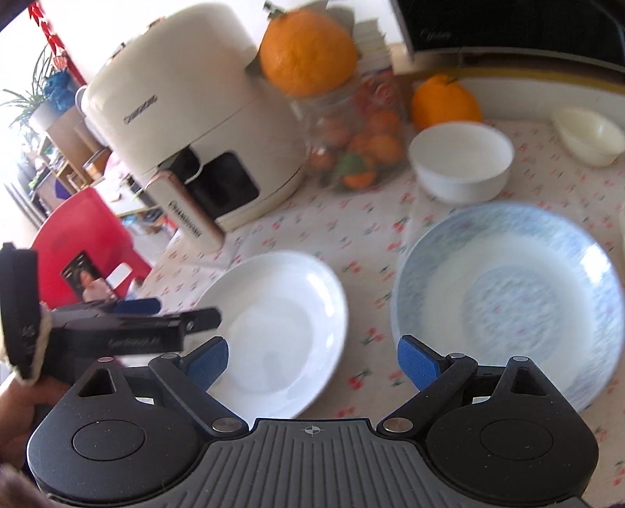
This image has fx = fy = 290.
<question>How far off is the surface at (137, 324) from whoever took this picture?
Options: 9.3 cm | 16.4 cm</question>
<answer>16.4 cm</answer>
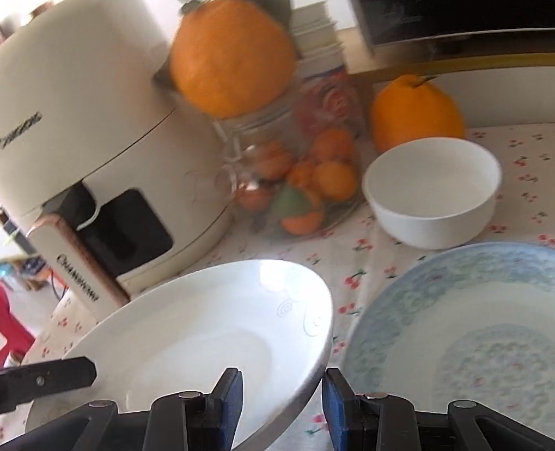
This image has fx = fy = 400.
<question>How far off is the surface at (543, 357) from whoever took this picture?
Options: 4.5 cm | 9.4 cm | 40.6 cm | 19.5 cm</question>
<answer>19.5 cm</answer>
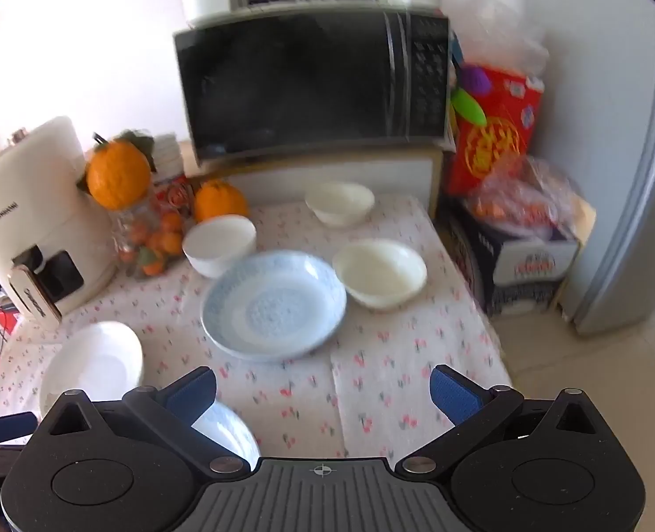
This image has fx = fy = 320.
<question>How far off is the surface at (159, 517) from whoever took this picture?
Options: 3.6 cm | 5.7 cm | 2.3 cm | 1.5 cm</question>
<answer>3.6 cm</answer>
